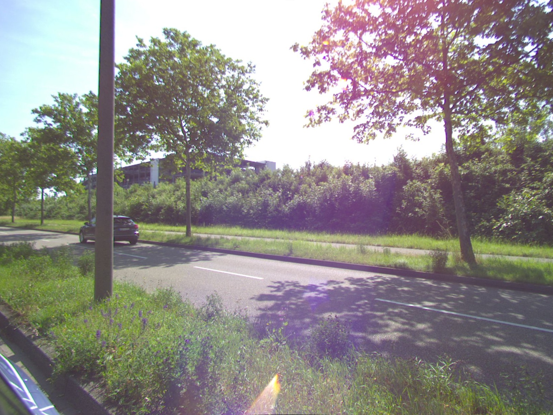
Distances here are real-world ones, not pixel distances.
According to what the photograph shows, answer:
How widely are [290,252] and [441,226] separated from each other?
12.4m

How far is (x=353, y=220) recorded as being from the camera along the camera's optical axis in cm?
2507

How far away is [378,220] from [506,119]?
1175 cm

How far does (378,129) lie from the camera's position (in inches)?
505

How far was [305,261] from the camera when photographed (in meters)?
11.4

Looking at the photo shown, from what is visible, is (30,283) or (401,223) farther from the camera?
(401,223)

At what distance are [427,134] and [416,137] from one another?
1.48ft

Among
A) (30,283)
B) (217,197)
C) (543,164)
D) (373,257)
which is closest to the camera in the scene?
(30,283)

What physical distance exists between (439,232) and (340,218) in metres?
6.79

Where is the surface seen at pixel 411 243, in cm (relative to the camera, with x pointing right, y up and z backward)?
(651, -171, -1632)

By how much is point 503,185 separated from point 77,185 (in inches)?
1738

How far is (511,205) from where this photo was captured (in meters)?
19.3

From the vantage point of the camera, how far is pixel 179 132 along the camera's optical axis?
19.6 metres

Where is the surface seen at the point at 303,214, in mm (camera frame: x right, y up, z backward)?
(2167, -517, -27783)

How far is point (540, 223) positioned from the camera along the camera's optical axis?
651 inches

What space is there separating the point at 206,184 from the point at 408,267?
43182mm

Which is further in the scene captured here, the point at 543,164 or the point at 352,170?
the point at 352,170

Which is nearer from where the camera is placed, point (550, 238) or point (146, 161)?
point (550, 238)

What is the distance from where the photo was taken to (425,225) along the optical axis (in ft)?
69.1

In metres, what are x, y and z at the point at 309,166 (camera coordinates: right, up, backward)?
(3.50, 4.24, -36.76)

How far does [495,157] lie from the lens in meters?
23.9

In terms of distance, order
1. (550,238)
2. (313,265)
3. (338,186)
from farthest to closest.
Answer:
(338,186)
(550,238)
(313,265)

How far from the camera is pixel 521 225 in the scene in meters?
16.7
